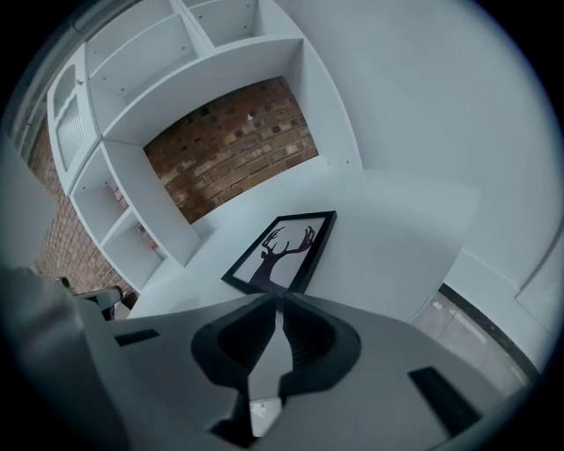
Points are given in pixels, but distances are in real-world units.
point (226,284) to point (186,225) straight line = 421 mm
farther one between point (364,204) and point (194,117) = point (194,117)
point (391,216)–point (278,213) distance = 283 mm
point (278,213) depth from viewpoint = 390 mm
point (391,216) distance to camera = 184 mm
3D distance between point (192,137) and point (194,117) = 99 mm
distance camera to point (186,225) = 500 mm
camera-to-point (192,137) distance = 476 mm
